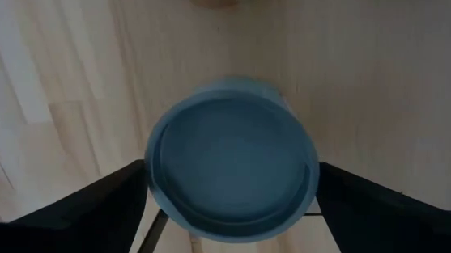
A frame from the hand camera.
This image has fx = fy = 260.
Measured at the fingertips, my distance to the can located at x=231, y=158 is 0.9 cm.
